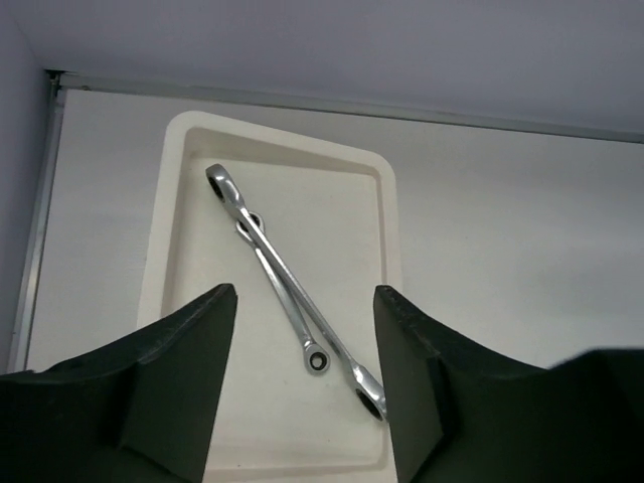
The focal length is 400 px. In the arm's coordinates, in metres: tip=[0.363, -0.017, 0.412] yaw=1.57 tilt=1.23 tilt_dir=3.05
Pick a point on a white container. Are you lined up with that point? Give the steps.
White container: pixel (323, 195)
Going straight down, the gripper lands at: (260, 337)
Gap right in the image: about 0.047 m
Gap up in the image: about 0.120 m
Image right, in the arm's axes = (cos(yaw), sin(yaw)) = (cos(1.57), sin(1.57)) = (0.001, 1.000)
Image up, in the arm's axes = (-sin(yaw), cos(yaw)) = (-1.000, 0.001)
Move = gap right * image right + gap up * image up = 0.047 * (0.001, 1.000) + 0.120 * (-1.000, 0.001) = (-0.120, 0.047) m
Target = tip + move = (0.363, -0.017) + (-0.120, 0.047) = (0.243, 0.030) m
Distance to move = sqrt((-0.120)^2 + 0.047^2) = 0.129 m
Lined up (within 0.02 m)? 0.129 >= 0.02, so no
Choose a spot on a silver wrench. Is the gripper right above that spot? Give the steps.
Silver wrench: pixel (369, 391)
Going straight down, the gripper lands at: (260, 337)
Gap right in the image: about 0.081 m
Gap up in the image: about -0.038 m
Image right, in the arm's axes = (cos(yaw), sin(yaw)) = (cos(1.57), sin(1.57)) = (0.001, 1.000)
Image up, in the arm's axes = (-sin(yaw), cos(yaw)) = (-1.000, 0.001)
Move = gap right * image right + gap up * image up = 0.081 * (0.001, 1.000) + (-0.038) * (-1.000, 0.001) = (0.038, 0.081) m
Target = tip + move = (0.363, -0.017) + (0.038, 0.081) = (0.401, 0.064) m
Distance to move = sqrt(0.038^2 + 0.081^2) = 0.089 m
Lined up (within 0.02 m)? 0.089 >= 0.02, so no
